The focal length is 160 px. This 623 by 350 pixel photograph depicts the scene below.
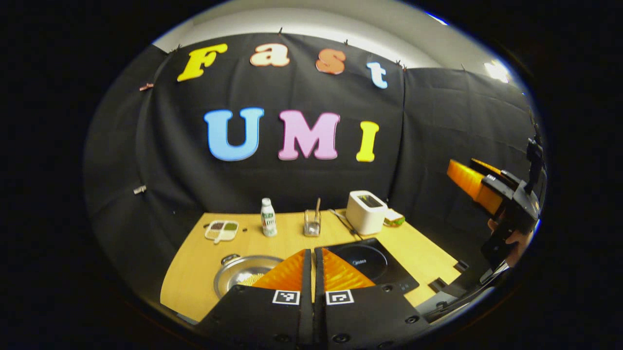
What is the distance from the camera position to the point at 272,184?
2.795 ft

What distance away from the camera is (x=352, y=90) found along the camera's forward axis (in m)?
0.803

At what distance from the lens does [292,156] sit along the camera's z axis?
2.736 feet

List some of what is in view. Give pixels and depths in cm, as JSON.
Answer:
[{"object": "induction cooktop", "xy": [370, 265], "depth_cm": 40.0}, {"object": "steel pot", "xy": [241, 277], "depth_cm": 34.3}, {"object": "worktop", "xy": [194, 262], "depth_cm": 38.2}]

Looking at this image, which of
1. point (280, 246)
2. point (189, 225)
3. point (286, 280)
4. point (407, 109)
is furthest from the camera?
point (407, 109)

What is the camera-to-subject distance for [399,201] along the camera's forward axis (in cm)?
103.5

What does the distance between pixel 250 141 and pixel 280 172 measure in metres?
0.256

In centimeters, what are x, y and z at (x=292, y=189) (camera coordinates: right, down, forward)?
(-11.0, 7.6, 89.6)

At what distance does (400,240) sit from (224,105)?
1.141 meters

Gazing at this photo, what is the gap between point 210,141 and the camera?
0.673 meters

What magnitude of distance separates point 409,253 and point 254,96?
110.5 centimetres

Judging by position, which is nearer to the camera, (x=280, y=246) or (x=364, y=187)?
(x=280, y=246)

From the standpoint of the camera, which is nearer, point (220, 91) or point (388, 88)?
point (220, 91)

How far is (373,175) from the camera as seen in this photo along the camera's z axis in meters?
1.033

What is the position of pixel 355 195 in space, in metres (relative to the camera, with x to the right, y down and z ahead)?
(0.233, 0.104, 0.789)

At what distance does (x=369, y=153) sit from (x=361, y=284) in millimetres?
994

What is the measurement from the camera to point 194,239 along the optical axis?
0.516m

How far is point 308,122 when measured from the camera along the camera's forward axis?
2.617ft
